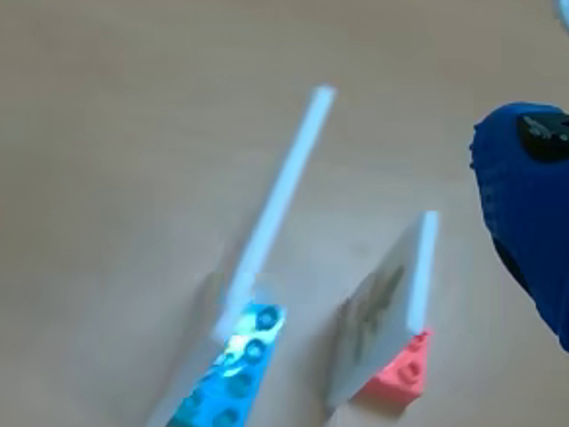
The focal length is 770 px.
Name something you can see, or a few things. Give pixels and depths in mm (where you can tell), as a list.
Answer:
- red brick [402,373]
- blue brick [234,373]: 339 mm

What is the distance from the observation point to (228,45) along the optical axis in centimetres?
44.1

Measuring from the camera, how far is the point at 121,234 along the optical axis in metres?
0.369

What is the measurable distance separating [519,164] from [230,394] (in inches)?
9.93

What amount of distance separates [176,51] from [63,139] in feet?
0.288

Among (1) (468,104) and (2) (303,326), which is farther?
(1) (468,104)

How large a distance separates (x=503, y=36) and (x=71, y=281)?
0.328m

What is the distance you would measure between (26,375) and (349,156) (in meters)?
0.202

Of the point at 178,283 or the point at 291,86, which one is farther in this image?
the point at 291,86

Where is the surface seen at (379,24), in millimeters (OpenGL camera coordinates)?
(60, 121, -483)

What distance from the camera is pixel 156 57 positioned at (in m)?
0.423

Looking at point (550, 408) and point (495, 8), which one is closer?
point (550, 408)

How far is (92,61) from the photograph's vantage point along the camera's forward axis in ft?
1.345

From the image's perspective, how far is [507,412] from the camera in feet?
1.253

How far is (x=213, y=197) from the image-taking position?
1.287ft

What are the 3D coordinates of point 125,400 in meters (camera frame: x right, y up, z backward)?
(-0.068, -0.079, -0.335)

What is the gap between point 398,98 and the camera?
45.7cm

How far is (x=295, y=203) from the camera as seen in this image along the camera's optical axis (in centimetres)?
40.2
